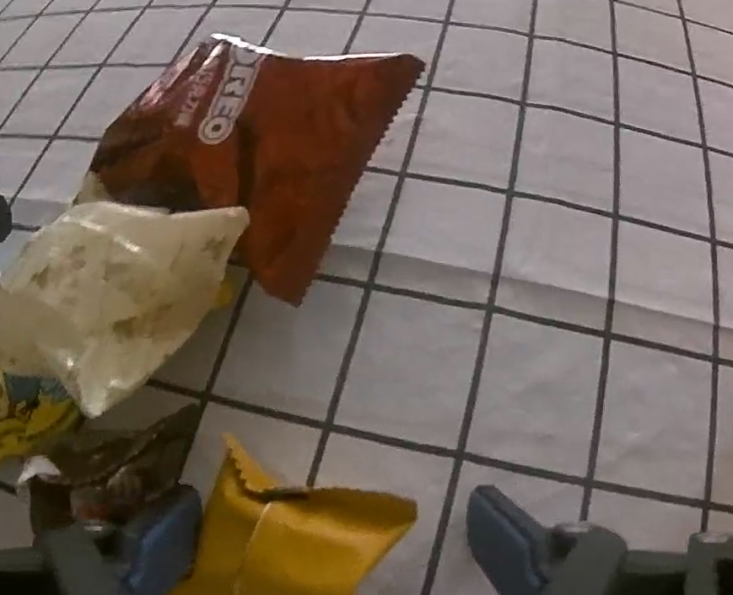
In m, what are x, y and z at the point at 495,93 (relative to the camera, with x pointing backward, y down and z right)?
(-0.242, -0.083, 0.052)

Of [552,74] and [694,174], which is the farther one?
[552,74]

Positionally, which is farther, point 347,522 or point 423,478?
point 423,478

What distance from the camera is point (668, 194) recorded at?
214 mm

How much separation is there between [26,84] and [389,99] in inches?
7.99

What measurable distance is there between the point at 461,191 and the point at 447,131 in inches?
1.17

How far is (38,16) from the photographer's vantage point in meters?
0.309

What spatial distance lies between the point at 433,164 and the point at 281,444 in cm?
11.3

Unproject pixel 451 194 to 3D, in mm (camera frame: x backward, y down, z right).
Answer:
(-217, -36, 30)

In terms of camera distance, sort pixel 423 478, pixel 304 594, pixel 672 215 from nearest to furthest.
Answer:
pixel 304 594 < pixel 423 478 < pixel 672 215

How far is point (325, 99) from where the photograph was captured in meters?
0.179

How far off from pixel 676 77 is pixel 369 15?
5.58 inches

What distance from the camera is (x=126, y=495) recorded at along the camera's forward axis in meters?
0.145

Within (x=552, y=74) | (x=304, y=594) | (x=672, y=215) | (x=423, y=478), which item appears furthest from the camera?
(x=552, y=74)

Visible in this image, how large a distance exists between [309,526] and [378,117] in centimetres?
12.3

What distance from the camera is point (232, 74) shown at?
0.566ft

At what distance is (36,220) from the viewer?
0.745ft

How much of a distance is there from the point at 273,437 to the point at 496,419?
0.065 meters

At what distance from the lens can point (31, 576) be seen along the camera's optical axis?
7.4cm

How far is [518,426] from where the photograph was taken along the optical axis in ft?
0.576

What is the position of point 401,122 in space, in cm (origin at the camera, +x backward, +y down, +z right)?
(-23.6, -6.7, 1.4)

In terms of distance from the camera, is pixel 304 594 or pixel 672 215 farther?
pixel 672 215

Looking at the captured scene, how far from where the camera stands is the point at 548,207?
0.213 metres
